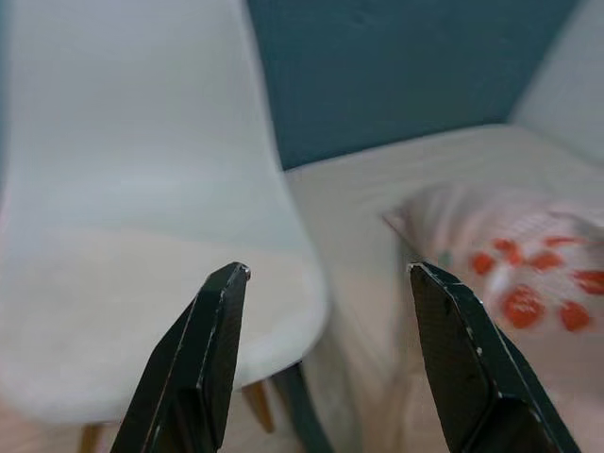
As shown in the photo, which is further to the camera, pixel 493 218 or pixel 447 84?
pixel 447 84

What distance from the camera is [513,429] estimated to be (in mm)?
66

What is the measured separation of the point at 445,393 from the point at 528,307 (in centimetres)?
28.6

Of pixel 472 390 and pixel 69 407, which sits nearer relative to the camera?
pixel 472 390

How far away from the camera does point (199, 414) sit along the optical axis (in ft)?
0.230

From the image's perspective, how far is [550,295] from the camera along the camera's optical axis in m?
0.315

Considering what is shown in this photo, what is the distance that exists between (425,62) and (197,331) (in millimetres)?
843

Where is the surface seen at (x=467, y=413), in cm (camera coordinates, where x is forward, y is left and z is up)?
(7.4, -3.2, -3.7)

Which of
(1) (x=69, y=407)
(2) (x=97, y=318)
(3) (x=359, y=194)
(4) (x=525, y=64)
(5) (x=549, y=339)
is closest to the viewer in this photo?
(5) (x=549, y=339)

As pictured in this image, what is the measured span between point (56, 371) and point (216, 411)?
0.480 m

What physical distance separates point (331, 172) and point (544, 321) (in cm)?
56.5

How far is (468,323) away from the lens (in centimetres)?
7.9

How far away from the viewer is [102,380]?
0.448 m

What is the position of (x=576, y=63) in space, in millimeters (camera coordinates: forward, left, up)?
(914, -646, 381)

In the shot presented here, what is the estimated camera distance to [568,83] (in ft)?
3.075

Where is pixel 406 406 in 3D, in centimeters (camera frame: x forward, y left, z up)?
(40.7, -10.8, -19.3)

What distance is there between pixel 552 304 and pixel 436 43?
0.639 m

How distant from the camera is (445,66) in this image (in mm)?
821

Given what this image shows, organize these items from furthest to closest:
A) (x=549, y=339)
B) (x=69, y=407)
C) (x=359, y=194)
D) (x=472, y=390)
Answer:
(x=359, y=194)
(x=69, y=407)
(x=549, y=339)
(x=472, y=390)

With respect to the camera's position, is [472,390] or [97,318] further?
[97,318]

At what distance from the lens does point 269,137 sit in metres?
0.670

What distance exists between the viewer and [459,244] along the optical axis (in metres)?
0.460

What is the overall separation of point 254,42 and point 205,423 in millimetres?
609
